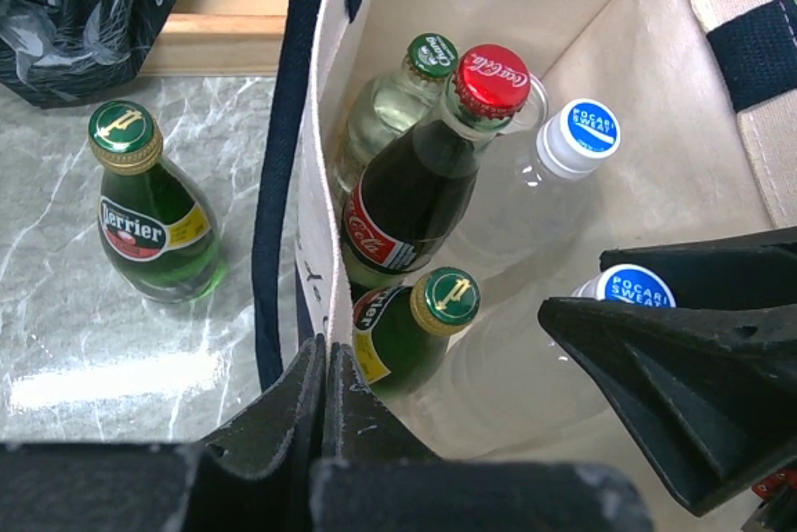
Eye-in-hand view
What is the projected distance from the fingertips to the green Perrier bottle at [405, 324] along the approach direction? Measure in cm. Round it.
I'd say 7 cm.
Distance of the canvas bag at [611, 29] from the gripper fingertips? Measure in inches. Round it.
Roughly 10 in.
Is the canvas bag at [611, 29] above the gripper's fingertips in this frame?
Yes.
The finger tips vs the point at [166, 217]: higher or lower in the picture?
The finger tips are lower in the picture.
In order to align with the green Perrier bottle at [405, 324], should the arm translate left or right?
Should be right.
